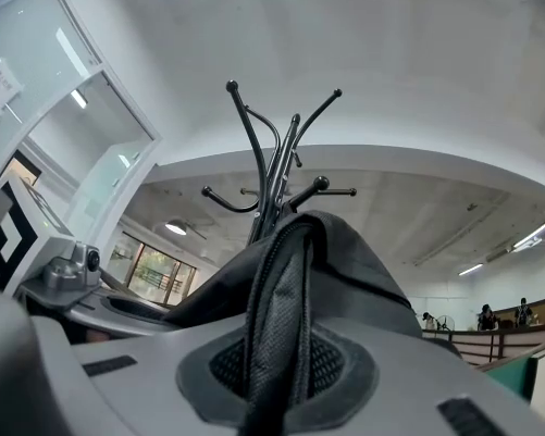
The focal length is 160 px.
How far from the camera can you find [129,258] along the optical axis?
4.106 meters

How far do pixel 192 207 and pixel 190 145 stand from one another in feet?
10.444

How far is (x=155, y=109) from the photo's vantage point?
1.397 m

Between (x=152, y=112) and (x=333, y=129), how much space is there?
70.04 inches

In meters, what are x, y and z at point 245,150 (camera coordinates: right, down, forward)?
(-0.194, -0.479, 1.128)

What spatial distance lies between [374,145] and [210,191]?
96.1 cm

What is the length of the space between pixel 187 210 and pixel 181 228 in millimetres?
1034

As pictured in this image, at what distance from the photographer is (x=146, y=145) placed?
1409 mm

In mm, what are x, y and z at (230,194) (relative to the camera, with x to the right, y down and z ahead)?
(-921, -524, 3532)

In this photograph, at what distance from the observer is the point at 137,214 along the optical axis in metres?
3.649

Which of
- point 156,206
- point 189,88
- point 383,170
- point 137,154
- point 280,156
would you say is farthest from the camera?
point 156,206

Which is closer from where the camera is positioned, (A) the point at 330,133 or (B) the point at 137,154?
(A) the point at 330,133

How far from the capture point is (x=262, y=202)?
0.292 metres

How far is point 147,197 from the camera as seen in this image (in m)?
3.661

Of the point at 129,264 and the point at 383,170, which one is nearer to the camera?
the point at 383,170

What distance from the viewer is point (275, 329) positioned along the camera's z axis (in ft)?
0.250

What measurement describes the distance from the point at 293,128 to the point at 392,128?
925 mm

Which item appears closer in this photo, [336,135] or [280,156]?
[280,156]

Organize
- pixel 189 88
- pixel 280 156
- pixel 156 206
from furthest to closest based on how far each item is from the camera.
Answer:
1. pixel 156 206
2. pixel 189 88
3. pixel 280 156

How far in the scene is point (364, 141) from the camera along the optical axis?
2.829 ft

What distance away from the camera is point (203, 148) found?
52.99 inches

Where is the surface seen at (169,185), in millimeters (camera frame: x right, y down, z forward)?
(-2547, -827, 3714)

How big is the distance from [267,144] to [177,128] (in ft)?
4.445
